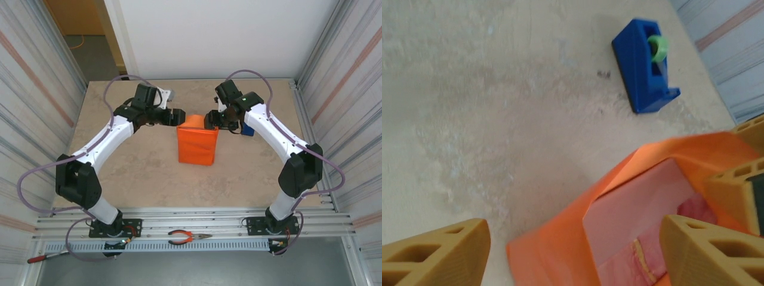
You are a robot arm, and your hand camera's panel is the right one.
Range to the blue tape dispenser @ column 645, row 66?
0.384 m
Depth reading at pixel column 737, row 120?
0.630 m
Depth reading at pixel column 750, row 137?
0.189 m
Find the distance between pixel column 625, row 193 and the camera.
0.184 m
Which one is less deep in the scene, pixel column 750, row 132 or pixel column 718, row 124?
pixel column 750, row 132
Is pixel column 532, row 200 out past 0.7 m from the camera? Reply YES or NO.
NO
